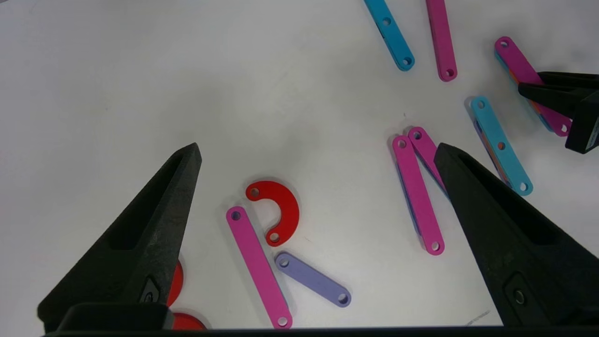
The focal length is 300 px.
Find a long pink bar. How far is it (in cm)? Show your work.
Position in the image: (412, 180)
Opposite edges: (398, 136), (436, 255)
Apparent span = sqrt((436 - 398)^2 + (255 - 136)^2) = 125 px
Real span ≈ 13.0 cm
Depth = focal length * real span / apparent span = 300 * 13.0 / 125 = 31.2 cm
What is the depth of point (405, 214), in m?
0.324
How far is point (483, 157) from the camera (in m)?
0.336
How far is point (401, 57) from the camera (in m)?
0.333
